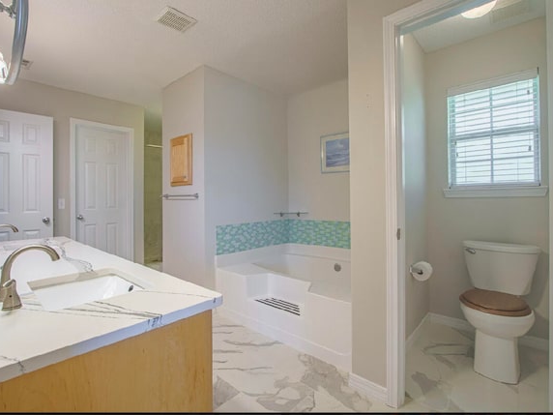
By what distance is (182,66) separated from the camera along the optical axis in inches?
102

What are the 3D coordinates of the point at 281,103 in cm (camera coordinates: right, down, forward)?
(6, -123, 336)

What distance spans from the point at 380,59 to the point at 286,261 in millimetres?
2372

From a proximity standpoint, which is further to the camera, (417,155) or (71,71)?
(71,71)

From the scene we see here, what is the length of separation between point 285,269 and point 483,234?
6.27ft

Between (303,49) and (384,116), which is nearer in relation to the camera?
(384,116)

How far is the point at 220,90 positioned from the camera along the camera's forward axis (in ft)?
8.91

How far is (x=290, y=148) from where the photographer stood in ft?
11.2

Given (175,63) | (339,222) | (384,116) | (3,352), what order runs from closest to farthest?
(3,352), (384,116), (175,63), (339,222)

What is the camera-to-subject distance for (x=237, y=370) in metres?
1.72

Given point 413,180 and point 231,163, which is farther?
point 231,163

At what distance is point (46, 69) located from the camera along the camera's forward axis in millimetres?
2670

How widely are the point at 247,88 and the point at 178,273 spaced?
2.07 meters

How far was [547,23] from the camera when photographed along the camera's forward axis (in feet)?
3.55

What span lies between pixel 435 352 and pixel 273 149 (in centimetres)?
239

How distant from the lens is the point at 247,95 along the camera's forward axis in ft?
9.75

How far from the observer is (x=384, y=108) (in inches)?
55.8

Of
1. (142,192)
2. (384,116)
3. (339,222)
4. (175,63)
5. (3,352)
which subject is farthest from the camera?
(142,192)

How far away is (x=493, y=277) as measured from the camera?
202 cm

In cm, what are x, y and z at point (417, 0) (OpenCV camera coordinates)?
(66, -97, 132)

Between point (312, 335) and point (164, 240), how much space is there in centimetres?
197

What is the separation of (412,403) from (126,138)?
401 centimetres

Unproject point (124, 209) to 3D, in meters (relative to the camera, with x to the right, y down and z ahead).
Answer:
(-2.01, 0.03, 3.70)
